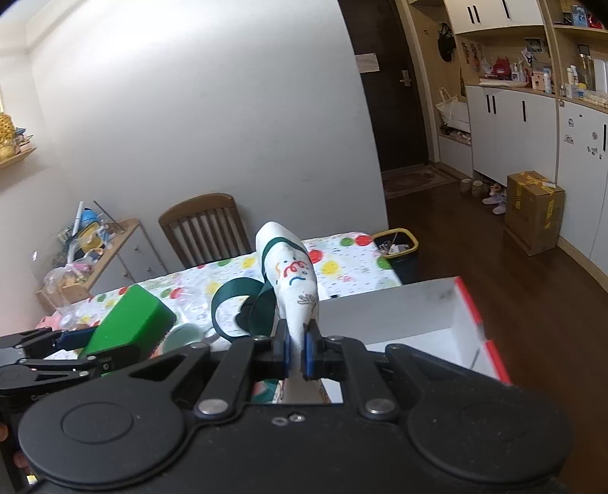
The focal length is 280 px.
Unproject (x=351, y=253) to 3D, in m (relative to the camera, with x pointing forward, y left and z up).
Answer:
(0.652, -0.124, 0.015)

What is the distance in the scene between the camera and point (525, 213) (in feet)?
4.372

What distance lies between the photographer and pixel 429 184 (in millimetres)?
2533

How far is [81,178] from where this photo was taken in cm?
119.4

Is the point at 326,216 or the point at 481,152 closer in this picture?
the point at 326,216

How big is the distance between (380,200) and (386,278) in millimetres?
1009

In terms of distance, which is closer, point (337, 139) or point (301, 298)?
point (301, 298)

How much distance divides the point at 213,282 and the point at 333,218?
921mm

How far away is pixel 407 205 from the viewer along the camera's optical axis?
7.585 feet

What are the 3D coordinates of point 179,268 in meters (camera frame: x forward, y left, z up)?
(1.573, 0.702, -0.054)

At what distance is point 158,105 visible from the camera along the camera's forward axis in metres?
1.083

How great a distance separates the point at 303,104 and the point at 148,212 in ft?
3.196

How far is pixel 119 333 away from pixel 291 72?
1269mm

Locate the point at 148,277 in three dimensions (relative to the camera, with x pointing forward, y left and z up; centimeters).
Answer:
(134.4, 79.1, -9.6)

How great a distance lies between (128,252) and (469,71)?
285.0cm

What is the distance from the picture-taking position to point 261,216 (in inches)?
56.93

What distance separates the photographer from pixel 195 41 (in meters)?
0.943

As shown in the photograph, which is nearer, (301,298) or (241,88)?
(301,298)

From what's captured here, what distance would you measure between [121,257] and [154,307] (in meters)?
1.178

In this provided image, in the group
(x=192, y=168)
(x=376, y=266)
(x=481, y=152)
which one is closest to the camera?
(x=376, y=266)

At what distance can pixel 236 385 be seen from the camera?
0.064m

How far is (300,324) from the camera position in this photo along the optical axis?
0.120 meters

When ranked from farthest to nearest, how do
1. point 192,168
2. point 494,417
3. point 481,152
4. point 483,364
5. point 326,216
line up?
point 481,152 → point 326,216 → point 192,168 → point 483,364 → point 494,417
